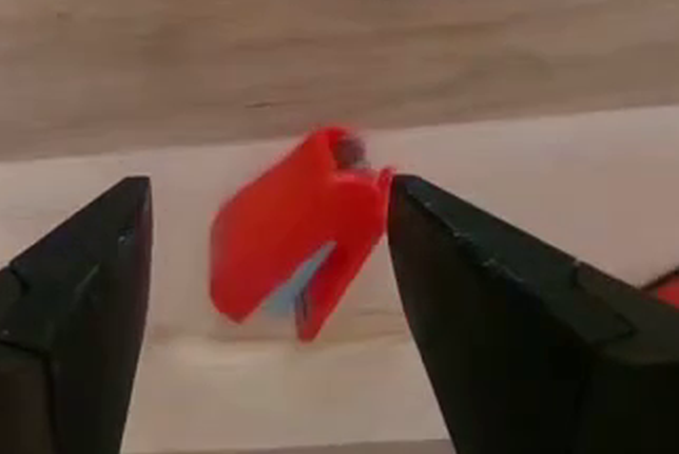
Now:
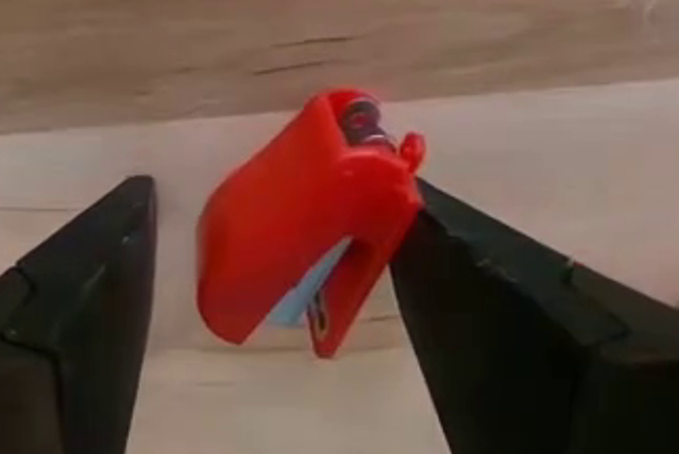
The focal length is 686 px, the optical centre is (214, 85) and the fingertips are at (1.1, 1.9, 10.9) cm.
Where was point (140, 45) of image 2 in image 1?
[160, 88]
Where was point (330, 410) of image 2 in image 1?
[328, 393]
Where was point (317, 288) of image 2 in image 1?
[303, 286]
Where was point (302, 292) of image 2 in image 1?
[291, 289]
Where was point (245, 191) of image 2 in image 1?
[244, 201]
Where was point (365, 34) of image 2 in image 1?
[335, 79]
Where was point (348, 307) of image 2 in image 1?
[328, 303]
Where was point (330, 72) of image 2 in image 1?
[310, 108]
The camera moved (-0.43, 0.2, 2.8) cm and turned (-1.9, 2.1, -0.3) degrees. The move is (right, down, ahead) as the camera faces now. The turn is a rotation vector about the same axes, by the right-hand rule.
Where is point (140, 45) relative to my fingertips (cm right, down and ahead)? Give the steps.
Same point in image 1: (160, 88)
Lens distortion: small
Without the rotation = (160, 88) rotated by (1.9, -2.1, 0.3) degrees = (135, 65)
Disparity in y = 65 - 45 = 20 px
Pixels from centre = 65 - 85 = -20 px
Depth = (focal length * move down - pixels from centre * move ahead) / disparity = (686 * 0.2 - (-20) * 2.8) / 20 = (137.2 - (-56)) / 20 = 193.2 / 20 = 9.7 cm
Right of the camera = (x - centre x) * depth / focal length = (140 - 214) * 9.7 / 686 = -1.0 cm
Down from the camera = (y - centre y) * depth / focal length = (45 - 85) * 9.7 / 686 = -0.6 cm
From the fingertips = (right, down, depth) - fingertips = (-1.0, -0.6, 9.7) - (1.1, 1.9, 10.9) = (-2.1, -2.5, -1.2) cm
Between the fingers? no
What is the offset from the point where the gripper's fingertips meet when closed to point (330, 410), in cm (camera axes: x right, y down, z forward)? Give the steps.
Same point in image 1: (328, 393)
Lens distortion: small
Without the rotation = (328, 393) rotated by (1.9, -2.1, 0.3) degrees = (299, 365)
Disparity in y = 365 - 410 = -45 px
Pixels from centre = 365 - 85 = 280 px
Depth = (focal length * move down - pixels from centre * move ahead) / disparity = (686 * 0.2 - 280 * 2.8) / (-45) = (137.2 - 784) / (-45) = -646.8 / (-45) = 14.4 cm
Right of the camera = (x - centre x) * depth / focal length = (330 - 214) * 14.4 / 686 = 2.4 cm
Down from the camera = (y - centre y) * depth / focal length = (410 - 85) * 14.4 / 686 = 6.8 cm
From the fingertips = (right, down, depth) - fingertips = (2.4, 6.8, 14.4) - (1.1, 1.9, 10.9) = (1.3, 4.9, 3.5) cm
Between the fingers? no
